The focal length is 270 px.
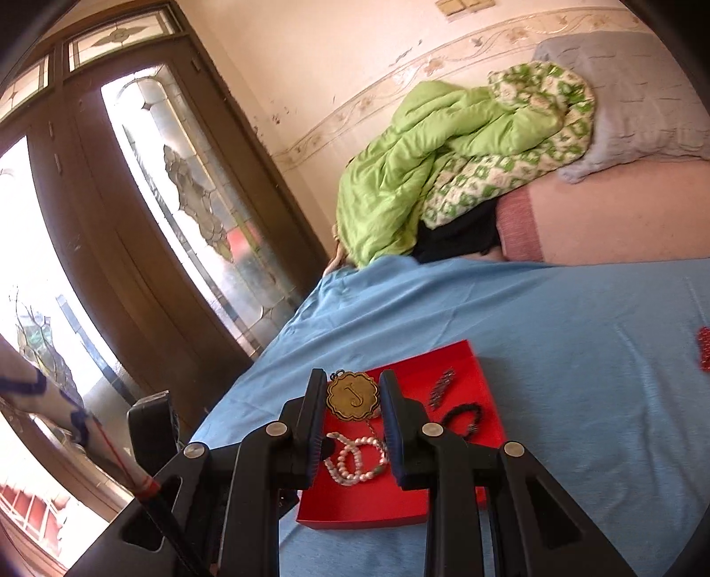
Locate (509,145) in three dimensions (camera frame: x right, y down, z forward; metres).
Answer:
(0.328, -0.333, 0.419)

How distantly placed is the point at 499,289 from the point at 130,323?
3.560 ft

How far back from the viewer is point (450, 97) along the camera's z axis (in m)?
0.495

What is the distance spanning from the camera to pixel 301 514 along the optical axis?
0.790 ft

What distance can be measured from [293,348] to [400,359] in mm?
281

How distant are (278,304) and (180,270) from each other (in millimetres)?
451

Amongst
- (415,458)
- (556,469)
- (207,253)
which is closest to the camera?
(415,458)

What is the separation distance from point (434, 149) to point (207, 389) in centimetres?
107.6

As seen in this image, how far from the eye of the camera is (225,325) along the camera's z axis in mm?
984

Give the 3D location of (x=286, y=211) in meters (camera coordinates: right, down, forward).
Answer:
(-0.290, -0.431, 1.162)

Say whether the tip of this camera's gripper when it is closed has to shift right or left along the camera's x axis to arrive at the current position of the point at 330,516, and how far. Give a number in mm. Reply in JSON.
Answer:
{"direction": "left", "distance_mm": 25}

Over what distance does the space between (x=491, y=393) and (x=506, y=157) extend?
47.6 cm

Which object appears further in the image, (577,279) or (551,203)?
(551,203)

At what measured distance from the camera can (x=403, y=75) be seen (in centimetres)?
62.2

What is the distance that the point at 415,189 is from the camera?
63.7 centimetres

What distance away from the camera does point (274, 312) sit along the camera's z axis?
1136 mm

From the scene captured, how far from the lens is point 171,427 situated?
11.3 centimetres

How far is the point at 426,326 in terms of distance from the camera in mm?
489

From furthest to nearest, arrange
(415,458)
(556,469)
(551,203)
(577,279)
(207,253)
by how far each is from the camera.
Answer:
(207,253) → (551,203) → (577,279) → (556,469) → (415,458)

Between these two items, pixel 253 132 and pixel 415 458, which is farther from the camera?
pixel 253 132

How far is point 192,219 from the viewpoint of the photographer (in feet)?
2.912

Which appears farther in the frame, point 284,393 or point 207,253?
point 207,253

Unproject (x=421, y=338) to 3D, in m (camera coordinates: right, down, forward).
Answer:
(0.126, 0.057, 0.473)

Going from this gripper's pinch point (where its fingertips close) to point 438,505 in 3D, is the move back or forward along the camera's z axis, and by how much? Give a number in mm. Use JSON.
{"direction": "back", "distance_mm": 78}

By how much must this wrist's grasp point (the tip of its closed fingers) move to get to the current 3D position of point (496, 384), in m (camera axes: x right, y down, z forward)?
(0.193, 0.067, 0.187)

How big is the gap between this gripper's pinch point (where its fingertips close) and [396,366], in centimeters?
28.5

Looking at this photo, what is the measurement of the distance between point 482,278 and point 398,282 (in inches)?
7.67
